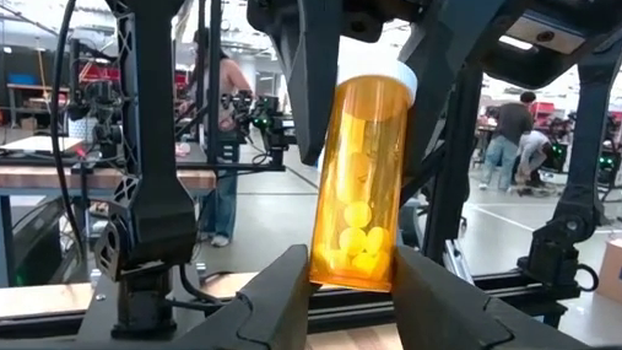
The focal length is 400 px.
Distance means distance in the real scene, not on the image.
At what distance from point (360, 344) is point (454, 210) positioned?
0.202 m

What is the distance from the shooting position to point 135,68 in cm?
36.9

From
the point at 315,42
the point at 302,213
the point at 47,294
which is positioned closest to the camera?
the point at 315,42

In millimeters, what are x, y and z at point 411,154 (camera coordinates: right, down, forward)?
(30, -6, 118)

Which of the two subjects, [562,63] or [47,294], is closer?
[562,63]

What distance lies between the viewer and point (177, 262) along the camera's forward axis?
41.6 cm

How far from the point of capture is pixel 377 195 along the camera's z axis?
0.341 ft

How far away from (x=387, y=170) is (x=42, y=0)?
5276 millimetres

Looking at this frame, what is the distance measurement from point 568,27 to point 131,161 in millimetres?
365

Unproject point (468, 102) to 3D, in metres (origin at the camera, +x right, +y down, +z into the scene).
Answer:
(0.187, -0.086, 0.471)

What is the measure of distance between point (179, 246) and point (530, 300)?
506 millimetres

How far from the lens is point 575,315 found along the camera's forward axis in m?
2.312

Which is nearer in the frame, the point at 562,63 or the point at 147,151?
the point at 562,63

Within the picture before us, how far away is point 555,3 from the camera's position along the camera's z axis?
16.6 cm

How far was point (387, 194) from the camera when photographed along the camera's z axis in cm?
10.5

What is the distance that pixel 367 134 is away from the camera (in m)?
0.108

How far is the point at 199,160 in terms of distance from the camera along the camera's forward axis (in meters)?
1.601

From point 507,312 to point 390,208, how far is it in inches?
1.69

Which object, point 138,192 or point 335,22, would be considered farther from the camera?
point 138,192

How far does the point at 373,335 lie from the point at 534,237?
340 millimetres

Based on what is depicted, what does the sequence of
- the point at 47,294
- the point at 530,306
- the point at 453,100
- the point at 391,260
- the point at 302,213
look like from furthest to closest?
the point at 302,213, the point at 530,306, the point at 47,294, the point at 453,100, the point at 391,260

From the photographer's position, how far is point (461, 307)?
0.225ft

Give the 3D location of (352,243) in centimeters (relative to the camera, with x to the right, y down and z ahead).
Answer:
(1.1, 1.8, 10.0)
